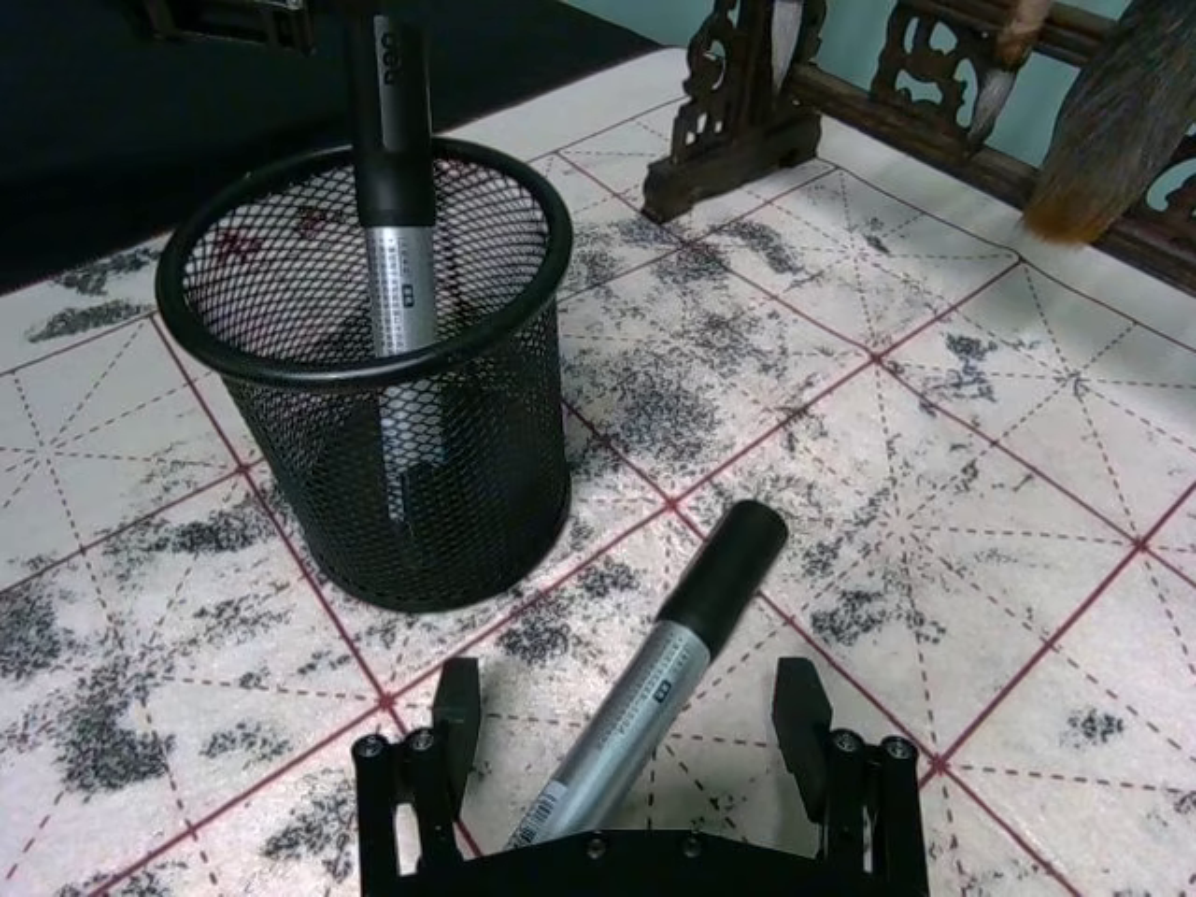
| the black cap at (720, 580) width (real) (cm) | 1.8 |
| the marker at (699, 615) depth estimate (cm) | 19.3 |
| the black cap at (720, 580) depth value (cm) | 20.0 |
